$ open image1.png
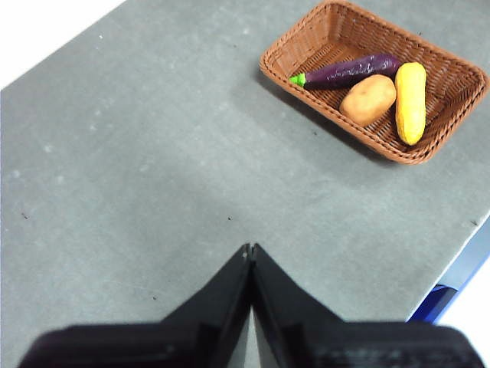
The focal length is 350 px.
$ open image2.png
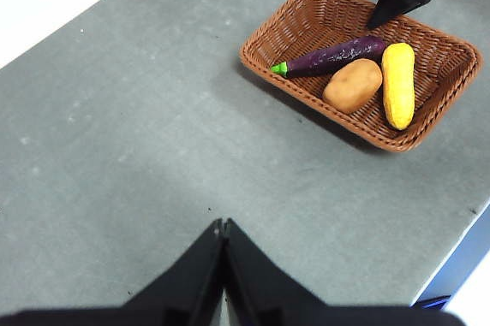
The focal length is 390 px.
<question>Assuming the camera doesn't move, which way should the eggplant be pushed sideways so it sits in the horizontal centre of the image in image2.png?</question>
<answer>left</answer>
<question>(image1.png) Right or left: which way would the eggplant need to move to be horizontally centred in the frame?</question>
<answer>left</answer>
